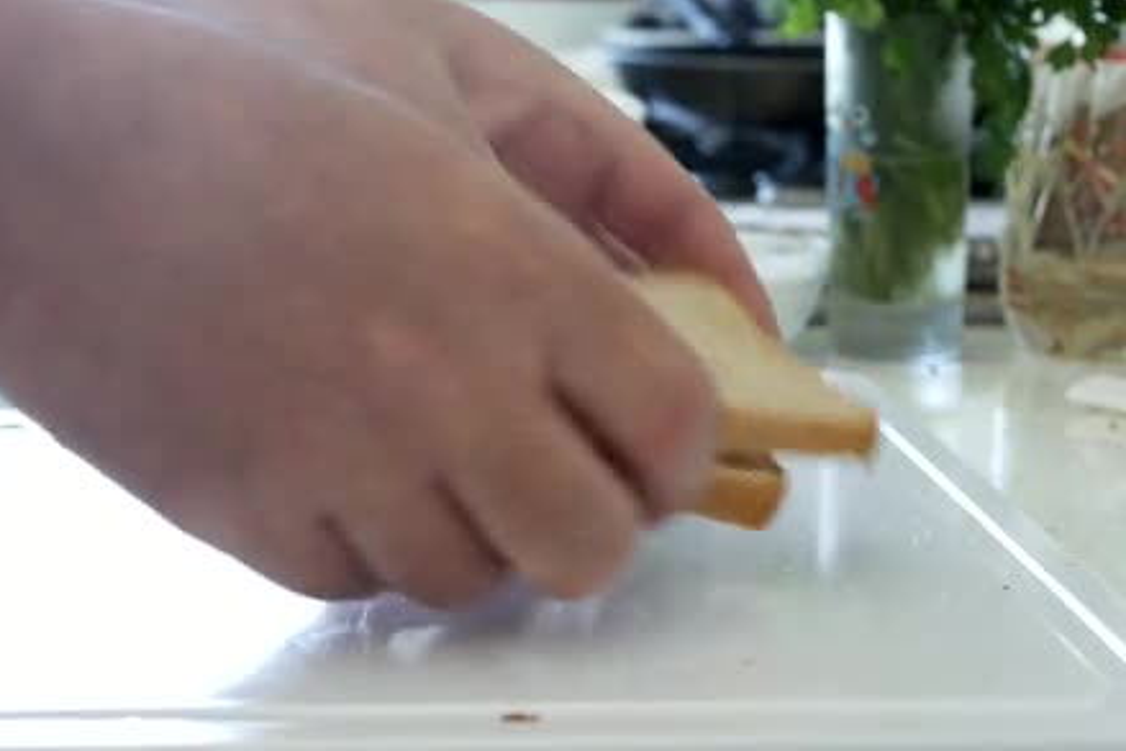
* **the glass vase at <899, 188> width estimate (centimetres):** 5.9
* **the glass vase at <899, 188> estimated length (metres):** 0.145
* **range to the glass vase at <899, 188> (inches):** 49.8
